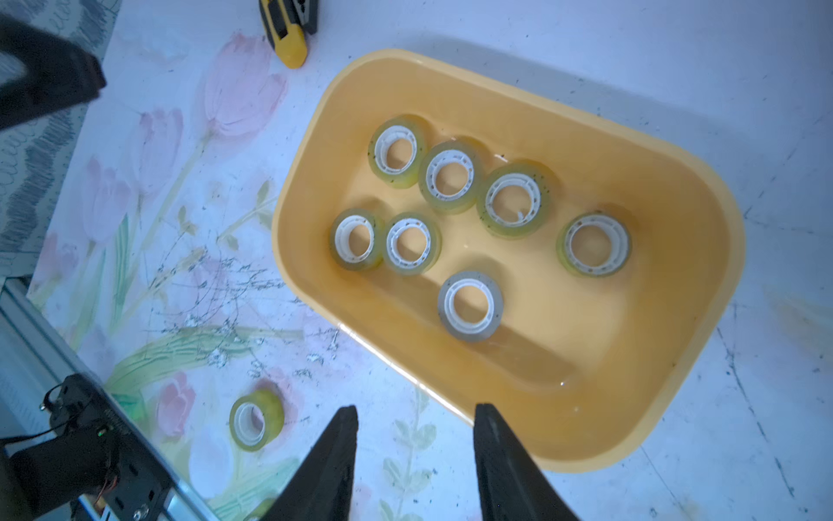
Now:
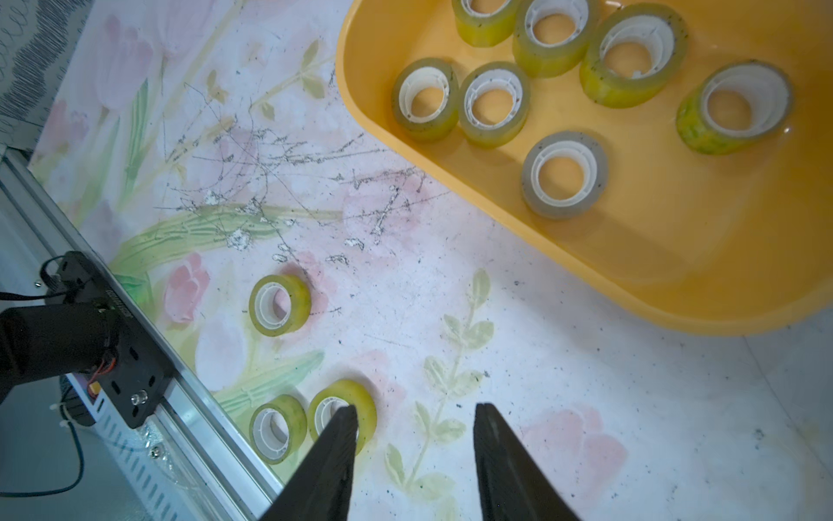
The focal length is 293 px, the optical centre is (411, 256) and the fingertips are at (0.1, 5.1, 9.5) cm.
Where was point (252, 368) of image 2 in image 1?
[239, 475]
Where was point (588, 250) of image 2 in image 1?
[502, 359]
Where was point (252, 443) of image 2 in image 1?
out of view
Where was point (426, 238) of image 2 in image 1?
[373, 352]
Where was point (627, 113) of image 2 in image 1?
[518, 243]
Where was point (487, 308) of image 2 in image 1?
[429, 413]
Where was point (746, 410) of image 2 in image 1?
[639, 491]
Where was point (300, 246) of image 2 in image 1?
[270, 362]
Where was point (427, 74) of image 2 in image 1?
[356, 220]
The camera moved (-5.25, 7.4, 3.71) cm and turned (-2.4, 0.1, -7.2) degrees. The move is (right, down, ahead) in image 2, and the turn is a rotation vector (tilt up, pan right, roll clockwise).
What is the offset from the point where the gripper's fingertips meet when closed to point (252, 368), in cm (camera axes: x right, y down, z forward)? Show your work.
Match in image 1: (239, 475)
Lens distortion: small, but non-square pixels can throw off triangulation
Depth ≈ 25.7 cm
Right of the camera ≈ -14.0 cm
Down from the camera ≈ 9.2 cm
From the fingertips = (right, down, depth) - fingertips = (-14.0, 9.2, 25.7) - (0.1, 5.1, 9.5) = (-14.1, 4.1, 16.2) cm
Would the fingertips close on that exact spot? no
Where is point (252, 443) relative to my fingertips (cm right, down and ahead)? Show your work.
Match in image 1: out of view, so can't triangulate
Depth ≈ 23.2 cm
Right of the camera ≈ -12.7 cm
Down from the camera ≈ 13.9 cm
From the fingertips = (right, down, depth) - fingertips = (-12.7, 13.9, 23.2) - (0.1, 5.1, 9.5) = (-12.8, 8.8, 13.7) cm
Would the fingertips close on that exact spot? no
